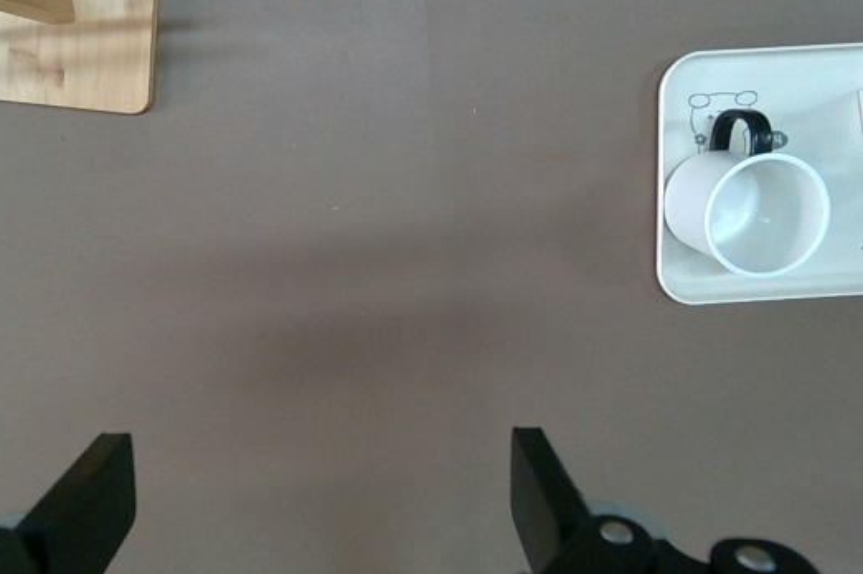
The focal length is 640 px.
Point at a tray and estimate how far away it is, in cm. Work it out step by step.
Pixel: (802, 88)
Edge pixels: (773, 48), (773, 299)
Size in pixels = 299 − 48 = 251 px
Physical size ≈ 22.0 cm
Depth = focal length × physical size / size in pixels = 640 × 22.0 / 251 = 56.1 cm
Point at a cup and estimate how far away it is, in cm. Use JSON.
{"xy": [751, 211], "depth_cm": 55.8}
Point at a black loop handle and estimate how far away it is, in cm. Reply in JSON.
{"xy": [754, 121], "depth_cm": 47.8}
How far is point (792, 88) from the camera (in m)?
0.541
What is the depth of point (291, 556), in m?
0.603
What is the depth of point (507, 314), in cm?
56.8
